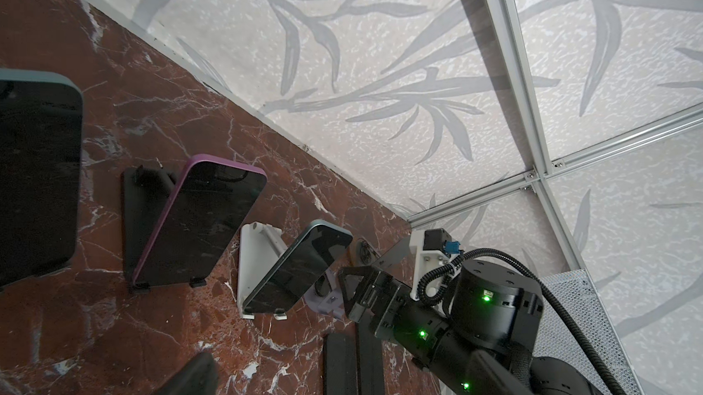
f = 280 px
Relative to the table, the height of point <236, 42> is 5.9 cm.
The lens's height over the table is 33.0 cm.
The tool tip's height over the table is 26.1 cm.
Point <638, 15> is 54.6 cm above the table.
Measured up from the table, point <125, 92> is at 0.0 cm.
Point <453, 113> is 25.9 cm above the table.
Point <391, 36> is 24.0 cm above the table.
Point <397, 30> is 25.2 cm above the table.
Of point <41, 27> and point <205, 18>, point <205, 18> is higher.
